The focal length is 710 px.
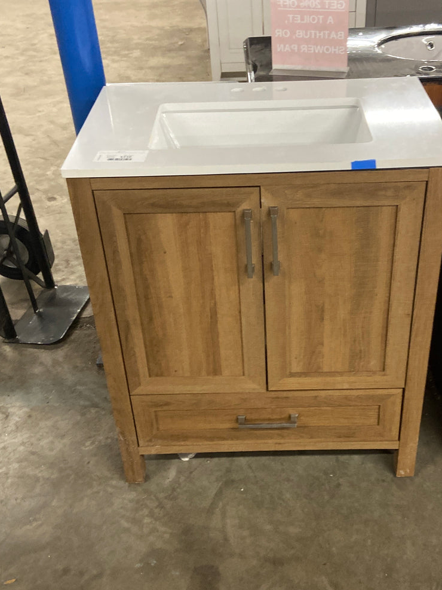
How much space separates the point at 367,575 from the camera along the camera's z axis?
1.70 m

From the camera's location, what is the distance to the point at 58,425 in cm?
225

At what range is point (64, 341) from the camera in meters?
2.62

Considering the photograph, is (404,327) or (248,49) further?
(248,49)

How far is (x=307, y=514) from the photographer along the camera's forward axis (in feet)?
6.13

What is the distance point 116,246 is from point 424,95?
861 mm

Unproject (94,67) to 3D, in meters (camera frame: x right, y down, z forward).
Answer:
(-0.36, -0.65, 2.08)

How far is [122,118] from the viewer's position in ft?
5.82

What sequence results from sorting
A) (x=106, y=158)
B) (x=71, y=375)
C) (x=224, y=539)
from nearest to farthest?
(x=106, y=158), (x=224, y=539), (x=71, y=375)

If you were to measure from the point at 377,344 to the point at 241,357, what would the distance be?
13.4 inches

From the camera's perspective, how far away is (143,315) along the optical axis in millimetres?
1725

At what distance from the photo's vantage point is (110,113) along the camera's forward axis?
1809 mm

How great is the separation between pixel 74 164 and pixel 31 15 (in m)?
5.60

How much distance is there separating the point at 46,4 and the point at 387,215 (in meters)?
5.99

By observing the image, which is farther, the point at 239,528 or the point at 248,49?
the point at 248,49

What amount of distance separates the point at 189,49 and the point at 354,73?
11.6ft

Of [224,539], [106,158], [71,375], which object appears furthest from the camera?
[71,375]

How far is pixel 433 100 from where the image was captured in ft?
7.17

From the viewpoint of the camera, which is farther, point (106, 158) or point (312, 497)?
point (312, 497)

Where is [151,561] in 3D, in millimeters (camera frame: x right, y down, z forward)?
(-175, 671, 1793)

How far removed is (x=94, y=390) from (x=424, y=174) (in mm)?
1352

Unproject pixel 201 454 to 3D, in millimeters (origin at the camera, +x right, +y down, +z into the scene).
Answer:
(-56, 470, 2095)

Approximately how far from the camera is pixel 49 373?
2473 mm
